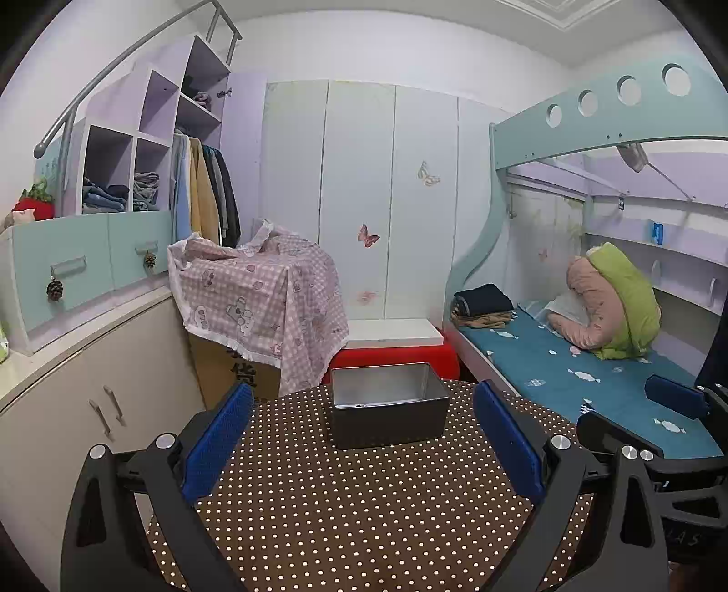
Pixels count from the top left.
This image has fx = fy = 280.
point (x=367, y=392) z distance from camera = 16.0 in
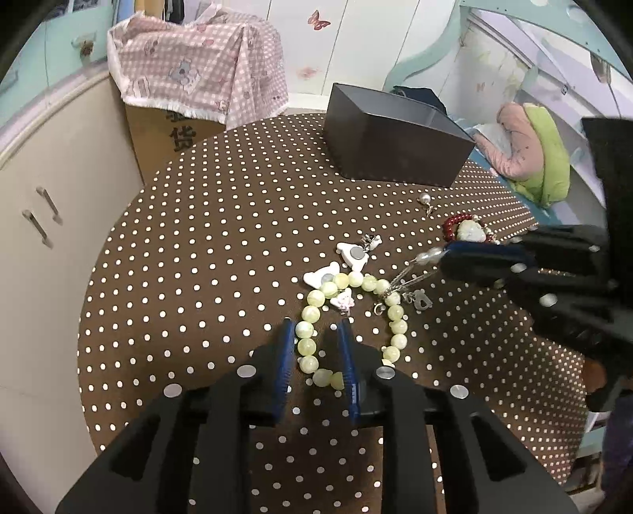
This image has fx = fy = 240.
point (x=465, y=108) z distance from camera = 51.8 in
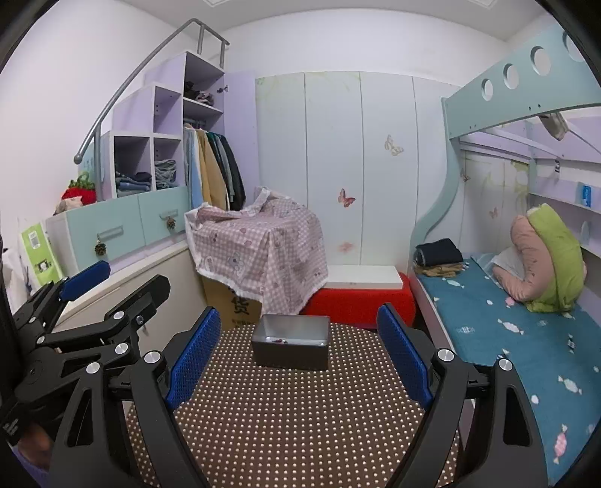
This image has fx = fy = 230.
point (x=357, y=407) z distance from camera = 12.1 in
